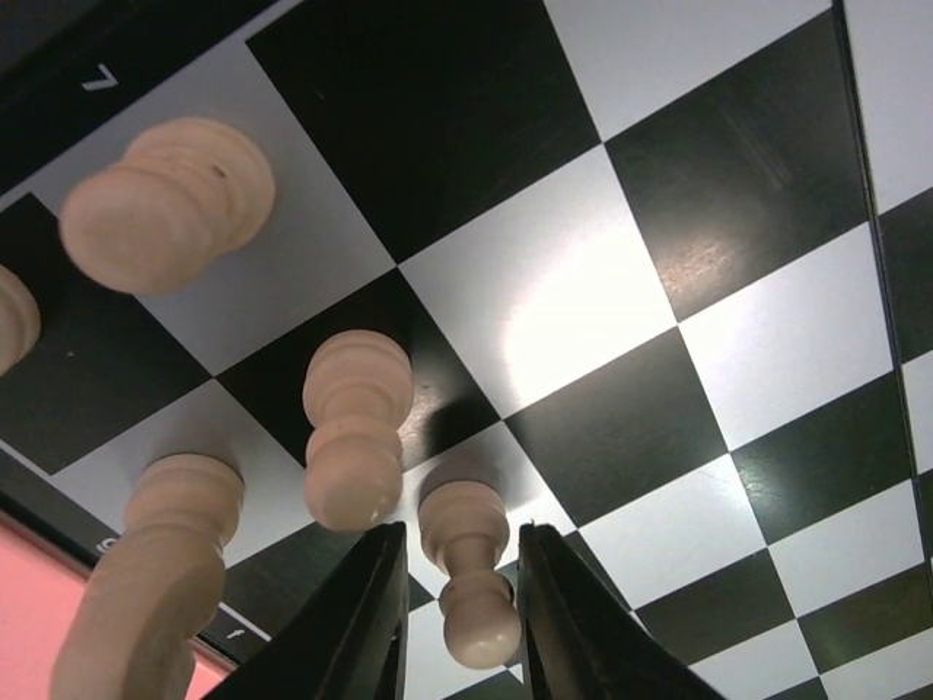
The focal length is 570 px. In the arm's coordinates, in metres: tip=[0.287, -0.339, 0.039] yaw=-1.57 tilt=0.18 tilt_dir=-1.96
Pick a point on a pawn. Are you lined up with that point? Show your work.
Pawn: pixel (190, 193)
Where the gripper would land: (465, 558)
Error right in the picture: about -0.027 m
Error up in the picture: about 0.064 m
Picture right, in the arm's axes = (cos(yaw), sin(yaw)) = (cos(-1.57), sin(-1.57)) = (0.001, -1.000)
Picture up, in the arm's axes = (-sin(yaw), cos(yaw)) = (1.000, 0.001)
Move = error right * picture right + error up * picture up = -0.027 * (0.001, -1.000) + 0.064 * (1.000, 0.001) = (0.064, 0.027) m
Target = tip + move = (0.287, -0.339) + (0.064, 0.027) = (0.351, -0.312) m
Distance to move = sqrt(0.064^2 + 0.027^2) = 0.069 m
Lined up (within 0.02 m)? 0.069 >= 0.02, so no
